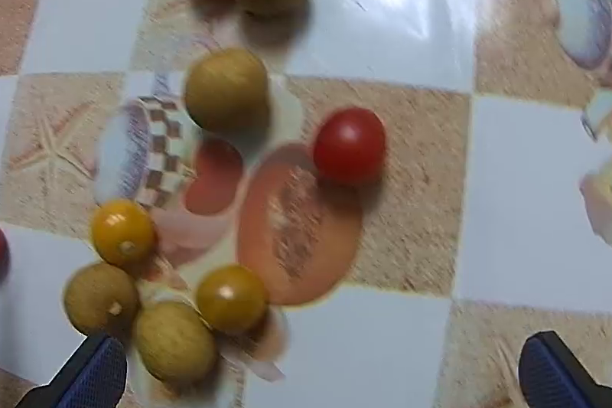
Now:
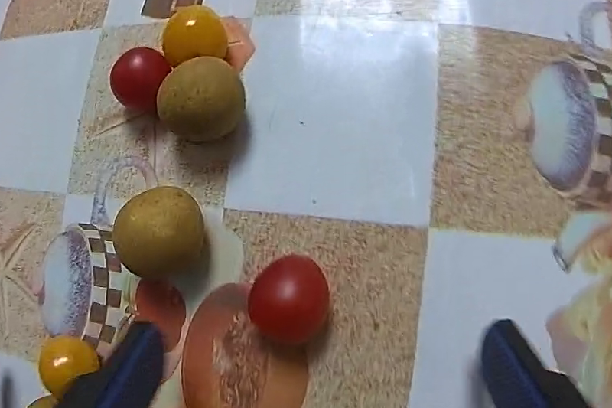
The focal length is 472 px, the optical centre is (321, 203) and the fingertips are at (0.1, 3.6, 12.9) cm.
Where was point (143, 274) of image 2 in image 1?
[208, 127]
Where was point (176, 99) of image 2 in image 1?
out of view
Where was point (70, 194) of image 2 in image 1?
[132, 71]
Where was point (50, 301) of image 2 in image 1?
[104, 174]
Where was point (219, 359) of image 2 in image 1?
[275, 214]
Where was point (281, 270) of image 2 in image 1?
[344, 118]
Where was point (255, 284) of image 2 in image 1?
[317, 134]
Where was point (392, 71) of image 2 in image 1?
out of view
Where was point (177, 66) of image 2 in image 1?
out of view
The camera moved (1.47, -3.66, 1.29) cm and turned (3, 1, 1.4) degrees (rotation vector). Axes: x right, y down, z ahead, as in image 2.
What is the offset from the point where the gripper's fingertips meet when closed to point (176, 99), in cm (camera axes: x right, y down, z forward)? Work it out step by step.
Match in image 1: out of view, so can't triangulate
Depth ≈ 12.9 cm
Right of the camera ≈ -4.2 cm
Down from the camera ≈ -3.0 cm
Offset = (right, down, depth) − fingertips = (-4.2, -3.0, 12.9) − (0.1, 3.6, 12.9) = (-4.3, -6.6, 0.0) cm
Between the fingers? no
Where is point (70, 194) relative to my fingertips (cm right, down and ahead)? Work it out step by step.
Match in image 1: (132, 71)
Lens distortion: too large to triangulate
Depth ≈ 15.5 cm
Right of the camera ≈ -9.2 cm
Down from the camera ≈ -0.3 cm
Offset = (right, down, depth) − fingertips = (-9.2, -0.3, 15.5) − (0.1, 3.6, 12.9) = (-9.3, -3.9, 2.6) cm
Between the fingers? no
